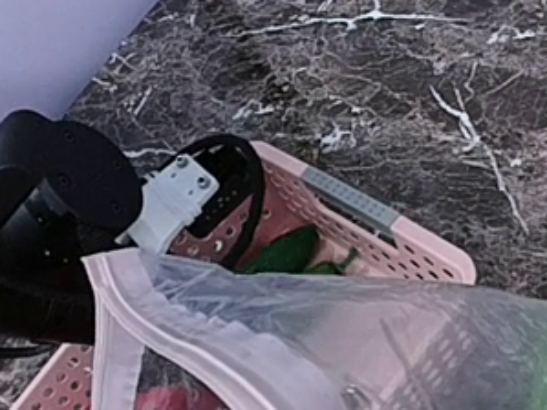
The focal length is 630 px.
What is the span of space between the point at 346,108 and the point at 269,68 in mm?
117

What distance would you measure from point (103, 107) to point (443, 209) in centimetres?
45.1

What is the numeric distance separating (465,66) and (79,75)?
1.765 ft

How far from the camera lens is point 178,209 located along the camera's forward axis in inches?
13.12

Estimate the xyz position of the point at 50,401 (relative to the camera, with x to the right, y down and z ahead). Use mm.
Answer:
(-163, 140, 419)

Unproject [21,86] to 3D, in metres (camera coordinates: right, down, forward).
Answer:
(-0.331, -0.153, 0.766)

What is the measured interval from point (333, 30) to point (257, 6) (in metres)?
0.131

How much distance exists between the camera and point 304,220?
47.3 centimetres

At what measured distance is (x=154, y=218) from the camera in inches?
12.84

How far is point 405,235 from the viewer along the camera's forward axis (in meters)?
0.358

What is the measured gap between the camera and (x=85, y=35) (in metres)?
0.819

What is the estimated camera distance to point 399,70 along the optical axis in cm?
54.7

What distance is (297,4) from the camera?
26.56 inches

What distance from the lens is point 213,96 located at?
643mm

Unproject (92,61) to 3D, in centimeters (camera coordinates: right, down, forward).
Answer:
(-25.5, -19.9, 83.8)

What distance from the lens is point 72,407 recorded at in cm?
43.3

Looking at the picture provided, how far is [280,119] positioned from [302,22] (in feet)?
0.461
